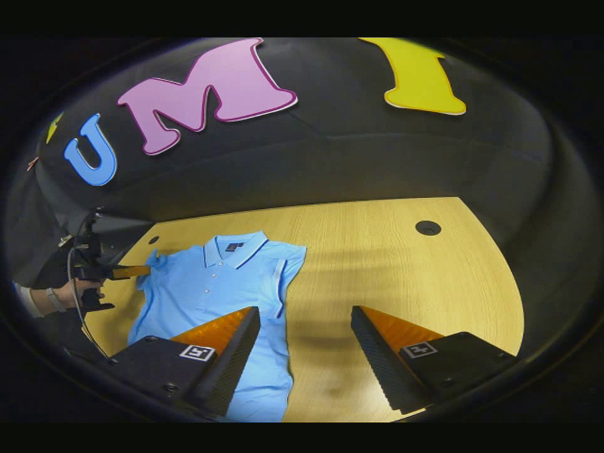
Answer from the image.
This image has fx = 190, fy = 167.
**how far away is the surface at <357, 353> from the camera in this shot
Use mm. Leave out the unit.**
196

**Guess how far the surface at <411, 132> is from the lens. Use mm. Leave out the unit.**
283

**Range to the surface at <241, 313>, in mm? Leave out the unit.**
126

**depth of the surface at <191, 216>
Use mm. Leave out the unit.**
615

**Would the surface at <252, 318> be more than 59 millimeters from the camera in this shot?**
yes

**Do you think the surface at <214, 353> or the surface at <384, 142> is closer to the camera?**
surface at <214, 353>

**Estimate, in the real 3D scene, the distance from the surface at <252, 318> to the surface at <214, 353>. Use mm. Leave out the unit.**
58

